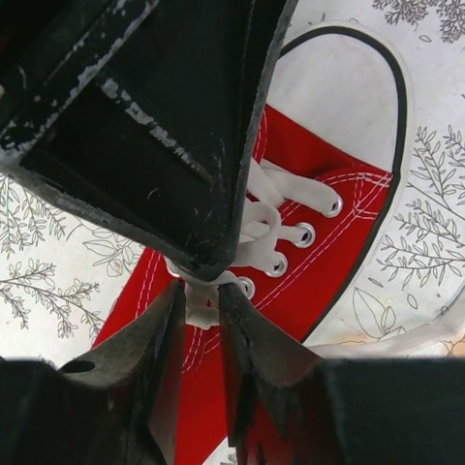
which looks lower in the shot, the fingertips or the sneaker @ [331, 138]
the fingertips
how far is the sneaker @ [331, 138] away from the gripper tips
7.6 centimetres
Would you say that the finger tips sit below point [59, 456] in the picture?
no
